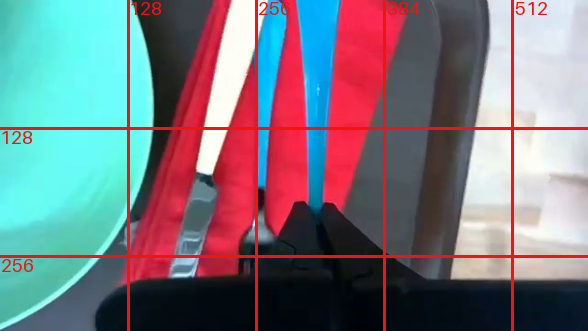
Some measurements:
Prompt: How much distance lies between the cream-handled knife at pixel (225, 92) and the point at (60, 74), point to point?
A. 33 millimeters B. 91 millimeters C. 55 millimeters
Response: B

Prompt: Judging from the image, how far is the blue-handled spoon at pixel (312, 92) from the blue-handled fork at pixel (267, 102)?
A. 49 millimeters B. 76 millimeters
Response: B

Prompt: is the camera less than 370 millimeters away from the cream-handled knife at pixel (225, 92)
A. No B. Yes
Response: B

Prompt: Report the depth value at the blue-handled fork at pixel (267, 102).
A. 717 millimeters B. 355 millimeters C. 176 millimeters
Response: C

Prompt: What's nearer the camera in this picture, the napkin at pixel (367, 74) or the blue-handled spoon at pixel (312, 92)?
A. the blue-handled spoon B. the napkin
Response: A

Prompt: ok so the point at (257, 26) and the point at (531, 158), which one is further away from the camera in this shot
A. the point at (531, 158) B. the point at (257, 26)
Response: A

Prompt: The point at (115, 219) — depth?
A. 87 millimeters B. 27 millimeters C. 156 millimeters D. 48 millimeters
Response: C

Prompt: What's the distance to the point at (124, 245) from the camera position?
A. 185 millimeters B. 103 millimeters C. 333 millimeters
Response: A

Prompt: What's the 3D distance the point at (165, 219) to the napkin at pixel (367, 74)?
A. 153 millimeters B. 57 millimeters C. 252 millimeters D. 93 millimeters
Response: A

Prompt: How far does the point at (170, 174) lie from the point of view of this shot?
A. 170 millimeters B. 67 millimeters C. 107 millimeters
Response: A

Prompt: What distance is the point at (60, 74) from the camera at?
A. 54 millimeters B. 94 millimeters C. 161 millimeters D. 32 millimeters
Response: C

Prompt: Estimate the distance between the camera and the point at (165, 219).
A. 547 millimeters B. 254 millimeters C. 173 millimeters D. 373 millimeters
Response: C

